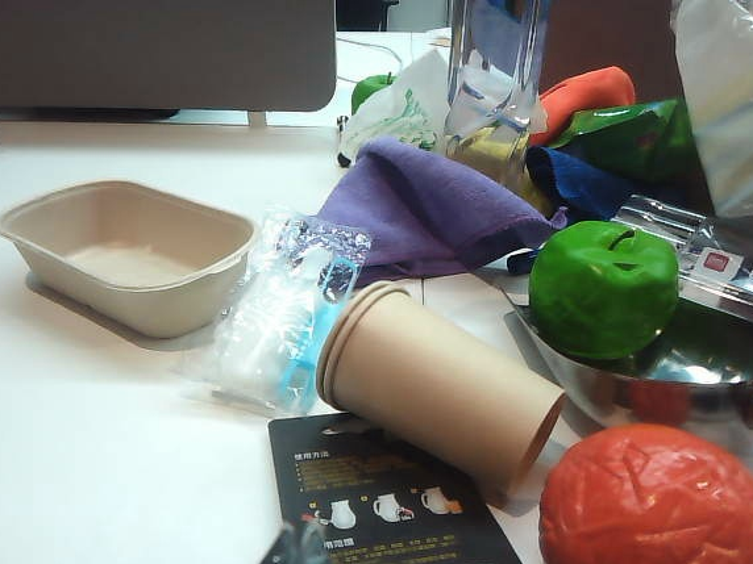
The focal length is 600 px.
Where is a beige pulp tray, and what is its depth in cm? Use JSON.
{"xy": [125, 253], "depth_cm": 47.3}
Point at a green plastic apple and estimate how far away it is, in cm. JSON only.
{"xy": [602, 288], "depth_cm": 32.0}
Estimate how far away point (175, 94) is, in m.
0.740
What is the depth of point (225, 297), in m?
0.378
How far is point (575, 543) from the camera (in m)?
0.198
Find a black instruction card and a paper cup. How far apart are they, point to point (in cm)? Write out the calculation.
Black instruction card: at (395, 526), depth ≈ 25.4 cm
Paper cup: at (444, 385), depth ≈ 26.0 cm
Offset across the image ≈ 6.3 cm
Depth offset = 26.0 − 25.4 = 0.6 cm
Straight-line distance = √(offset across the image² + depth offset²) = √(6.3² + 0.6²) = 6.3 cm
